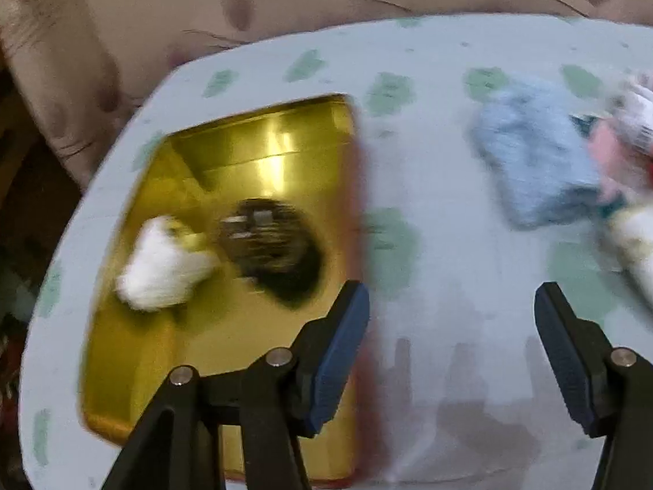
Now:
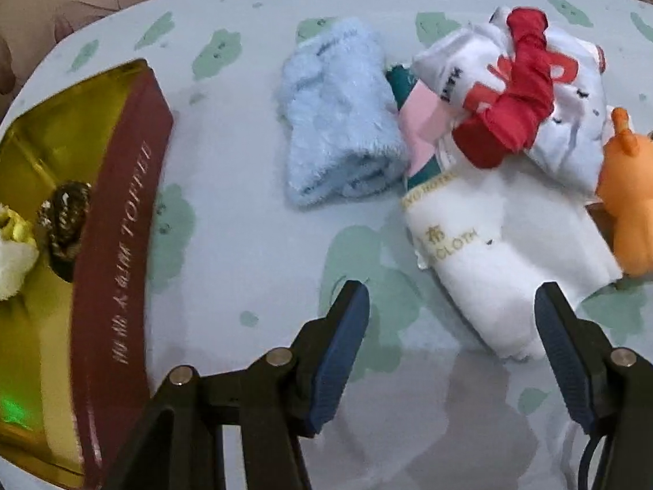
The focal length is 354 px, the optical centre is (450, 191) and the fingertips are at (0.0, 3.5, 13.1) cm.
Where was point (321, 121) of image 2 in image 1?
[537, 161]
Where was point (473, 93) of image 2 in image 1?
out of view
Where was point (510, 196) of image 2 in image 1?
out of view
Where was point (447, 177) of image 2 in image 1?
[642, 204]
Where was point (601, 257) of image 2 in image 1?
out of view
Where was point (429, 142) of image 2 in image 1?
[611, 177]
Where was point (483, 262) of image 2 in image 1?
out of view
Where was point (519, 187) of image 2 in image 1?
out of view
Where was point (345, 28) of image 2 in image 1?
[537, 85]
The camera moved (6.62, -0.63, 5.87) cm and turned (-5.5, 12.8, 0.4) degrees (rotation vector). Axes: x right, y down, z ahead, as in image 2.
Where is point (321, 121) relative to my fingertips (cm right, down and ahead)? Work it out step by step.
In image 1: (537, 161)
Lens distortion: too large to triangulate
Estimated depth ≈ 15.7 cm
Right of the camera ≈ -6.1 cm
Down from the camera ≈ -3.3 cm
From the fingertips = (right, down, depth) − fingertips = (-6.1, -3.3, 15.7) − (0.0, 3.5, 13.1) = (-6.1, -6.8, 2.6) cm
Between the fingers? no
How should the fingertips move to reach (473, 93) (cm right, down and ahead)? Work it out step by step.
In image 1: out of view, so can't triangulate
Estimated depth ≈ 12.7 cm
Right of the camera = (x − centre x) × depth ÷ focal length = (473 − 450) × 12.7 ÷ 354 = 0.8 cm
Down from the camera = (y − centre y) × depth ÷ focal length = (93 − 191) × 12.7 ÷ 354 = -3.5 cm
From the fingertips = (right, down, depth) − fingertips = (0.8, -3.5, 12.7) − (0.0, 3.5, 13.1) = (0.8, -7.0, -0.4) cm
Between the fingers? no
